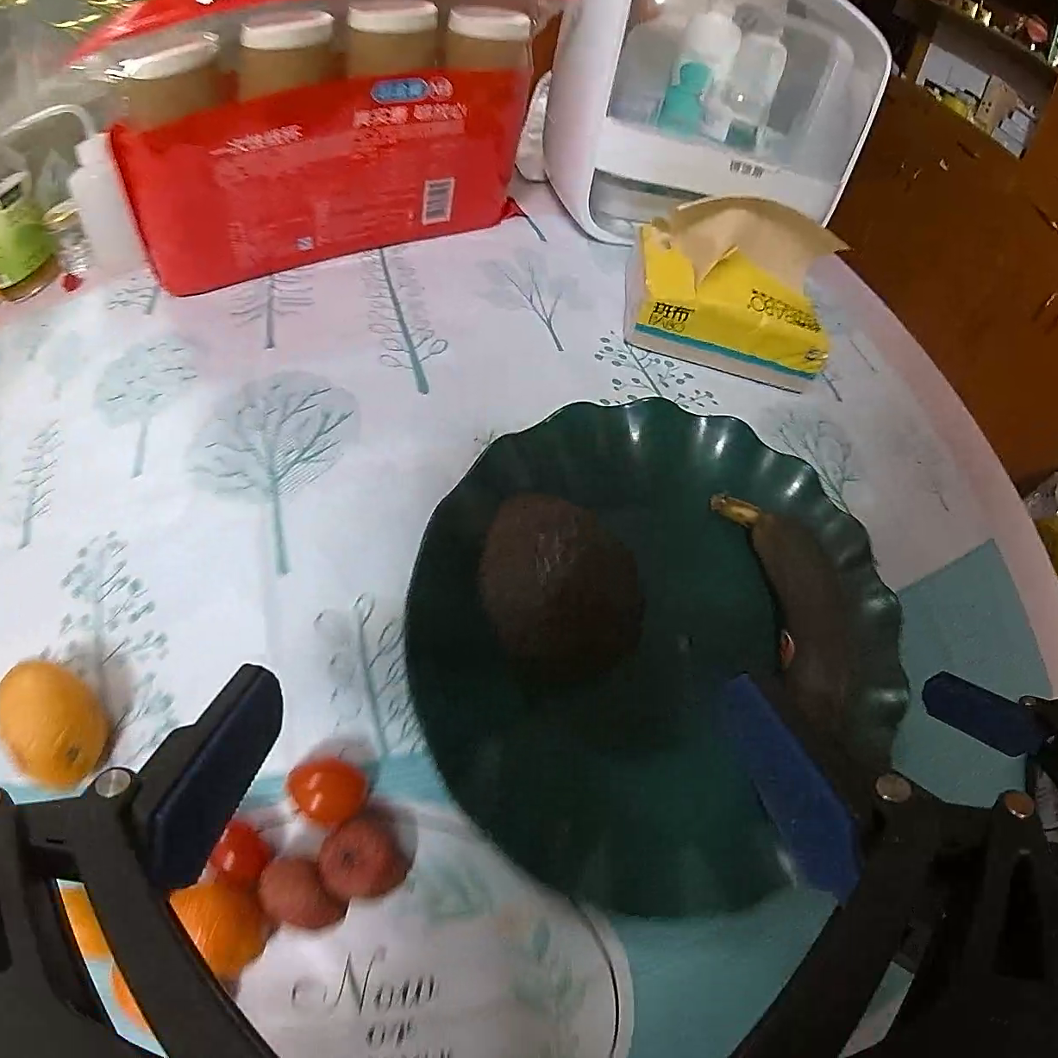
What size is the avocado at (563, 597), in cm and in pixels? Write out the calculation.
Real size ≈ 7.0 cm
Endpoints: (527, 494), (591, 675)
Size in pixels = √((591 - 527)² + (675 - 494)²) = 192 px
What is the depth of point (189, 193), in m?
0.232
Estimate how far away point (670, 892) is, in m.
0.149
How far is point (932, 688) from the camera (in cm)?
14.7
